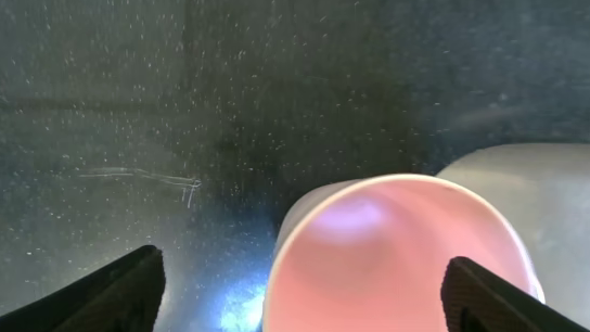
What depth would a depth sensor at the camera report for the point at [68, 21] in centimeters? A rough figure will do. Use a full sentence. -> The distance between the camera and the point at [68, 21] comes out to 16 cm.
Out of the point at [449, 128] and the point at [48, 12], which one is the farther away? Use a full sentence. -> Of the two, the point at [449, 128] and the point at [48, 12], the farther is the point at [449, 128].
In this image, is the point at [167, 39] over 30 cm away from the camera? -> no
Between the point at [68, 21] and the point at [167, 39], what's the distance in centimeters? A rough figure will do. Use a full sentence. -> The direct distance between the point at [68, 21] and the point at [167, 39] works out to 5 cm.
Find the distance between the point at [315, 182] and the camera. [centimeters] A rough figure will do. Use a full sentence. -> From where the picture was taken, the point at [315, 182] is about 18 cm away.
